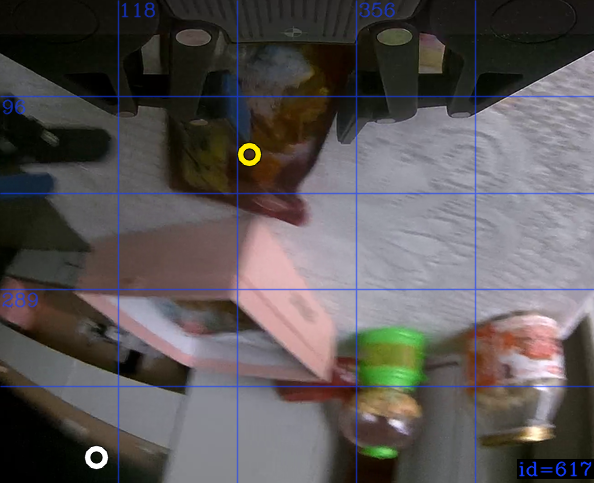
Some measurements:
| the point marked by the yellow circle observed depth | 18.5 cm |
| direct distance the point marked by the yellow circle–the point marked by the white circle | 146.7 cm |
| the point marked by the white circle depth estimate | 100.1 cm |
